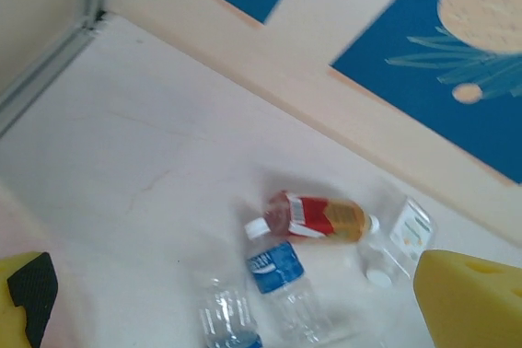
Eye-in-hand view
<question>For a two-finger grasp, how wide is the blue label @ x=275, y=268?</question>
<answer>0.060 m.</answer>
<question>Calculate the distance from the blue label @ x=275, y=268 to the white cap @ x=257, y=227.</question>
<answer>0.057 m.</answer>
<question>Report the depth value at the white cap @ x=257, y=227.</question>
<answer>0.479 m.</answer>
